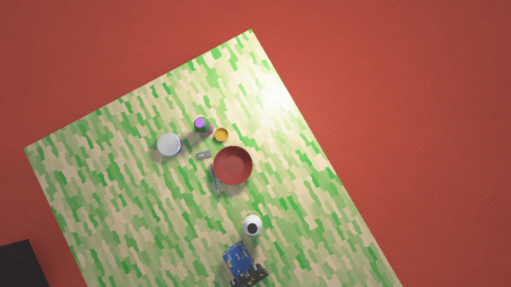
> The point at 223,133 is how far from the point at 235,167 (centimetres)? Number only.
13.3
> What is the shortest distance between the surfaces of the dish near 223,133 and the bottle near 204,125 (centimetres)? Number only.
1.0
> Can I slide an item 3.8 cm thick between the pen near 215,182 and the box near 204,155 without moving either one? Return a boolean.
False
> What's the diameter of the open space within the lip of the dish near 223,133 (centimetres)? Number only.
4.6
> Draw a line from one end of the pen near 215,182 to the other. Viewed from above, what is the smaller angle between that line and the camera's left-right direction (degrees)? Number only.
75
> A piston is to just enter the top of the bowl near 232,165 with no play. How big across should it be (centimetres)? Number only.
13.5
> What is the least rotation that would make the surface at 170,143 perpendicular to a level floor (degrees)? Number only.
90
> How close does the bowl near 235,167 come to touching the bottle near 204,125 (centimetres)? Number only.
7.2
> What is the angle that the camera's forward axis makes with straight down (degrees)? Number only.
7
